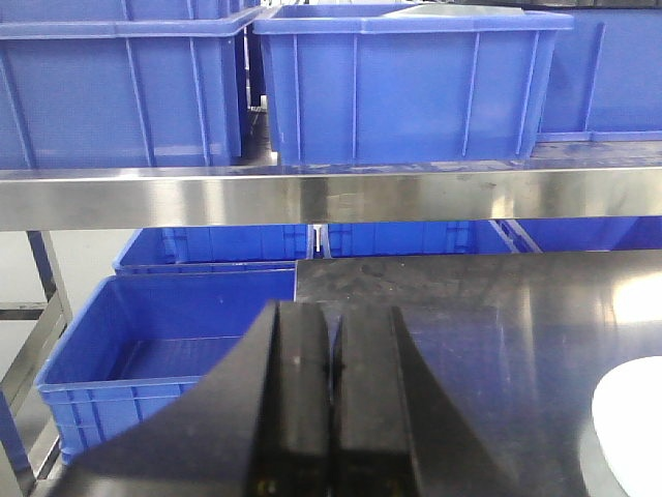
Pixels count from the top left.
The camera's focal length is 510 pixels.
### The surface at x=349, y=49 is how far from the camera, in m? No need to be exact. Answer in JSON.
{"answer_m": 0.57}

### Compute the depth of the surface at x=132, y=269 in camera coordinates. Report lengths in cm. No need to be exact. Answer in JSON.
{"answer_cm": 109}

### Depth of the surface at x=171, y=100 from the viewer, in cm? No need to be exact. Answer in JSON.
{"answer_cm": 58}

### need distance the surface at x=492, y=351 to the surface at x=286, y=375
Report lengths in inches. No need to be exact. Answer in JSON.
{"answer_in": 16}

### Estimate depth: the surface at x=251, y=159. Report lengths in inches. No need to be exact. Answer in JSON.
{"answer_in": 25}

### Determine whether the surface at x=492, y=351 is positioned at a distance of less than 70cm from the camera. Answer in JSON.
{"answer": true}

